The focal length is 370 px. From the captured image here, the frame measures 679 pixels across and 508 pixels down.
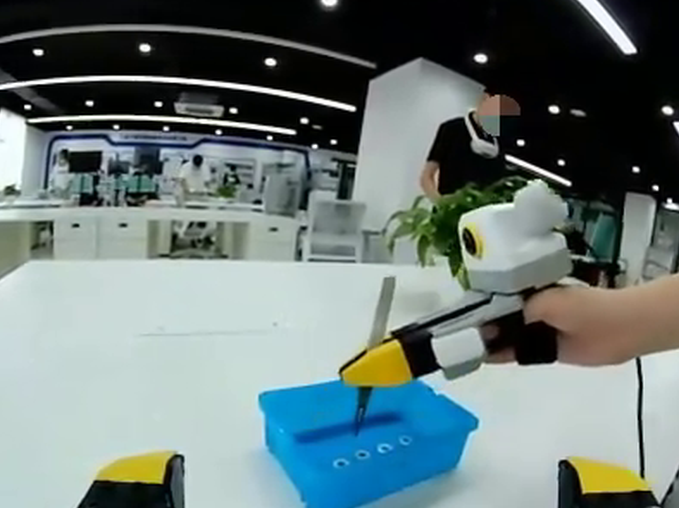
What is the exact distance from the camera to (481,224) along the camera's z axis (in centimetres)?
24.6

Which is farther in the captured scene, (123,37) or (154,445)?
(123,37)

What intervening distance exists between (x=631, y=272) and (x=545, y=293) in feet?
18.79

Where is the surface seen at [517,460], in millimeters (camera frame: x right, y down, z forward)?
(179, 209, 293)

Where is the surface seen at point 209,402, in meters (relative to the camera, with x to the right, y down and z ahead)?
(-0.148, 0.160, 0.361)

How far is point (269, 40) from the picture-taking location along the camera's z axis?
11.536 feet

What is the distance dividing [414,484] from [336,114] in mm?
5582

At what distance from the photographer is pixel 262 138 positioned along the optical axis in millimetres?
5460

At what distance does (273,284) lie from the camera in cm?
89.9

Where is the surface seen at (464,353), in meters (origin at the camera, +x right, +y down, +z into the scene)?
(0.080, 0.064, 0.217)

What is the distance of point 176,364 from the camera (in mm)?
434

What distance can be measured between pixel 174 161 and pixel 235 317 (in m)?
5.31

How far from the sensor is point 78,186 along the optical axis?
4.32 metres

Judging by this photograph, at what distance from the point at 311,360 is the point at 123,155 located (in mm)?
5861

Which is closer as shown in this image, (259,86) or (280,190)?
(280,190)

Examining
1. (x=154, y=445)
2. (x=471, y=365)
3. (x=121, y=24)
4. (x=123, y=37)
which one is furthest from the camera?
(x=123, y=37)

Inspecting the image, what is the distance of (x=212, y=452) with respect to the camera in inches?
11.06

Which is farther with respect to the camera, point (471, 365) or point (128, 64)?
point (128, 64)

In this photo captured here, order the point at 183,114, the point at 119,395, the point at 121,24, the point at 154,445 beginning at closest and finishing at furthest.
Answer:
1. the point at 154,445
2. the point at 119,395
3. the point at 121,24
4. the point at 183,114

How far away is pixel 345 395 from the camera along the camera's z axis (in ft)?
1.13

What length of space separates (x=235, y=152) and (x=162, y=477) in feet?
18.84

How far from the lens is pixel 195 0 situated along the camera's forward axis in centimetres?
264.0

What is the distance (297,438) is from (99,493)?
0.28 m
